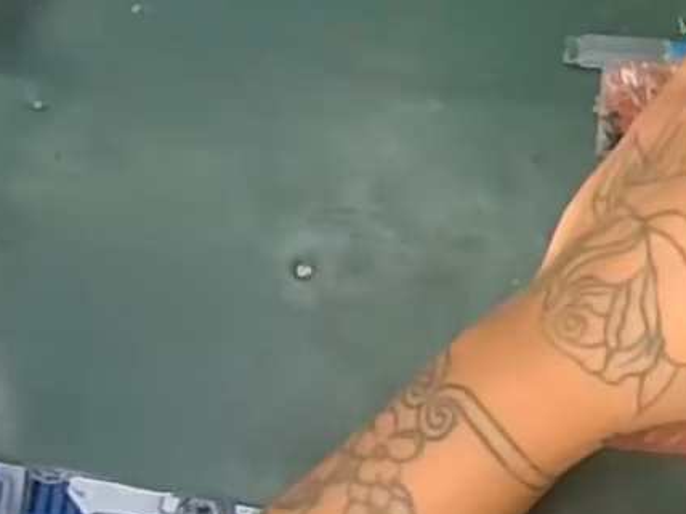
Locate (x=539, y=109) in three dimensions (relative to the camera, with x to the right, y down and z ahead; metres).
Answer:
(0.076, -0.056, 0.364)

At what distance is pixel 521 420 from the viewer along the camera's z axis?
0.268 meters

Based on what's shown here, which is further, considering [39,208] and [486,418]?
[39,208]

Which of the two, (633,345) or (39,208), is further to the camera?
(39,208)

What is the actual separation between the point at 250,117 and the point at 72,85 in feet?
0.229

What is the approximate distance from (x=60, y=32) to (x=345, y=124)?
11.7 centimetres

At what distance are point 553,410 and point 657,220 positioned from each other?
0.199ft

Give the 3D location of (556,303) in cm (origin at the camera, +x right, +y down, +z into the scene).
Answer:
(6.3, 1.4, 27.5)

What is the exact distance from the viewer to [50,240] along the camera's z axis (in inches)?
15.73

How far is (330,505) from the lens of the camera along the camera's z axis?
29.1 cm

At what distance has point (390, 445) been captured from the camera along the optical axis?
0.287m

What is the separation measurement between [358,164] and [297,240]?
0.040 meters

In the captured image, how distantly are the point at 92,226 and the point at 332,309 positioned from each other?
10.0 cm

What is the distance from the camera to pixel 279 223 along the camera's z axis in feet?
1.271

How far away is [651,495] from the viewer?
34.2 centimetres

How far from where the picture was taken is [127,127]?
0.400 metres

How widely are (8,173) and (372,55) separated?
0.151 m

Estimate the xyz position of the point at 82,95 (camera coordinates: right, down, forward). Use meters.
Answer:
(-0.100, -0.063, 0.401)

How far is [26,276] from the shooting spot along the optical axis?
15.76 inches

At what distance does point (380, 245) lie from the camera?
375 millimetres
